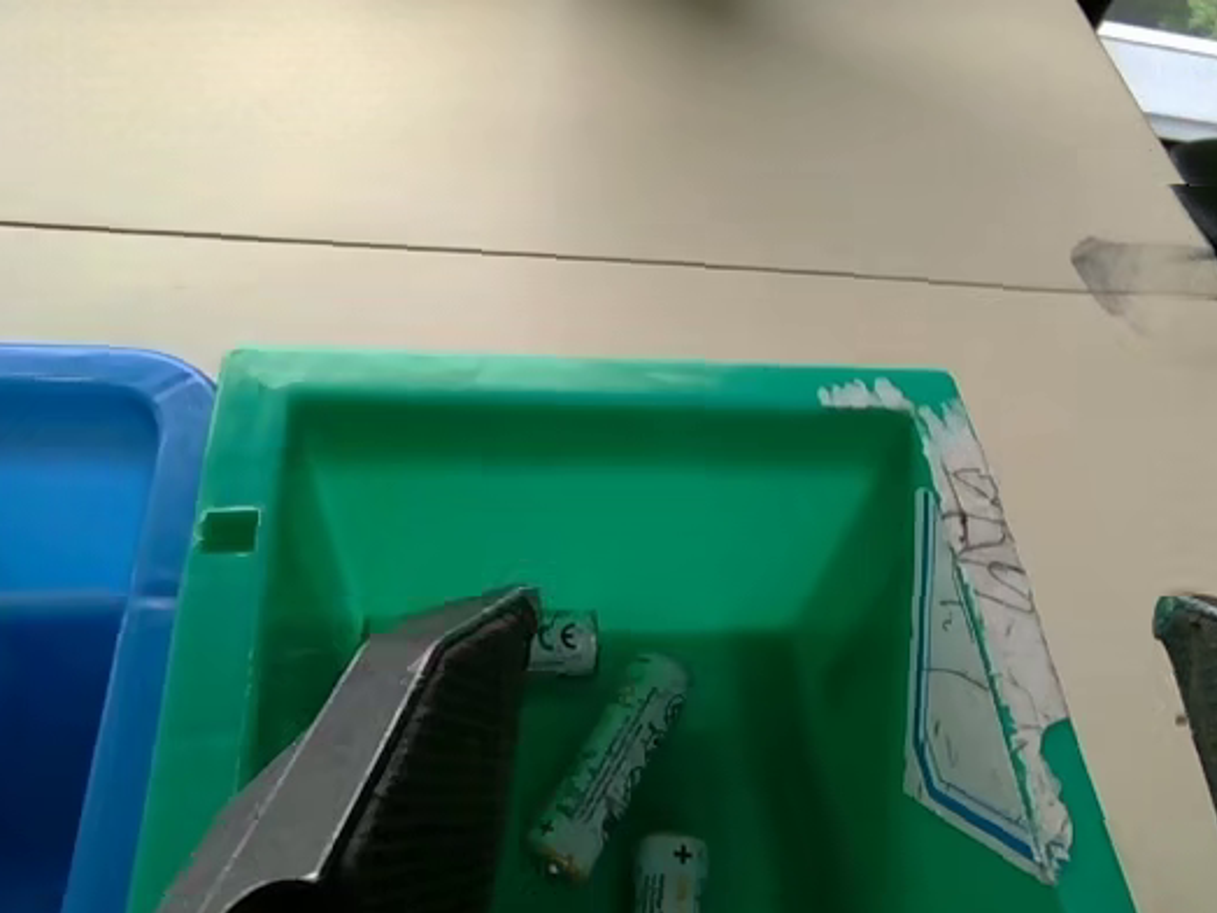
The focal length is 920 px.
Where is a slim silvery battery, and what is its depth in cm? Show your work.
Position in the image: (561, 650)
Opposite edges: (564, 611), (564, 674)
Apparent size = 674 − 611 = 63 px
Physical size ≈ 1.4 cm
Depth = focal length × physical size / apparent size = 920 × 1.4 / 63 = 20.4 cm
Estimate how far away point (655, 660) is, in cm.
20.7
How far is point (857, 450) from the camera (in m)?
0.180
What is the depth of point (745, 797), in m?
0.205
